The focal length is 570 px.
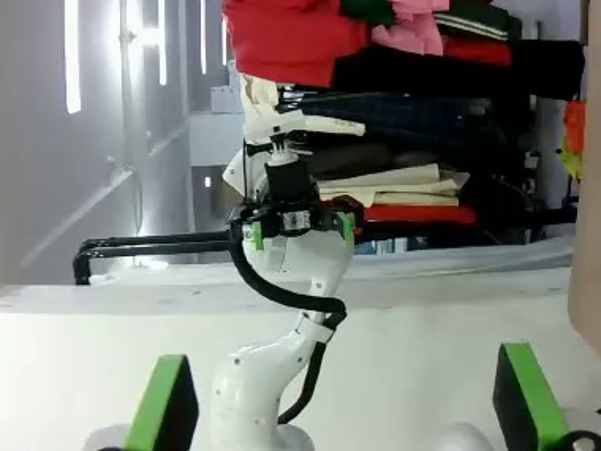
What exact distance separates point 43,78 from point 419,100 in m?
1.774

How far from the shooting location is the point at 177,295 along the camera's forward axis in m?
2.027

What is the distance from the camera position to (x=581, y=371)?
2037mm

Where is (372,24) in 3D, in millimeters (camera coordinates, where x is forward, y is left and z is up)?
(1621, -209, 594)

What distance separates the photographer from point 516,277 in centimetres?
208.8

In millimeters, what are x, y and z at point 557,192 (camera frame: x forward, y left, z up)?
(2644, -1268, 156)

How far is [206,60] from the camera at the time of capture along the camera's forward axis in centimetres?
592.1

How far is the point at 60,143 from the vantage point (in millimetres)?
2727

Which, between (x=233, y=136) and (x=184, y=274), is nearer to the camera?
(x=184, y=274)

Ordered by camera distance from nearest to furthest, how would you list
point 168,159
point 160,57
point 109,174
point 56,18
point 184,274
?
point 184,274 → point 56,18 → point 109,174 → point 160,57 → point 168,159

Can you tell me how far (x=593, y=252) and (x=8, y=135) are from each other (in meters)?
2.192

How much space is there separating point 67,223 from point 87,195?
1.080 ft

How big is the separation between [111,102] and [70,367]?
2073 millimetres

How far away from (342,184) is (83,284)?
1.100 meters

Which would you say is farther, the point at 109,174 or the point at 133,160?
the point at 133,160

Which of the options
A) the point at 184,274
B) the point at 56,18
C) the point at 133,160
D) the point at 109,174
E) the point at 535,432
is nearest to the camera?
the point at 535,432

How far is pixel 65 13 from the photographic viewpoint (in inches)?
105.00

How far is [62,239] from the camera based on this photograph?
2743mm

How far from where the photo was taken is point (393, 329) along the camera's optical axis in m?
1.938

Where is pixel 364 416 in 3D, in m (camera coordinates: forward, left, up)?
(2.035, -0.229, -0.708)

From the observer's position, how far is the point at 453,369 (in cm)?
199.7

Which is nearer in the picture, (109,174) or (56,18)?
(56,18)

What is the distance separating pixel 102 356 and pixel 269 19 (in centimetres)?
127.1
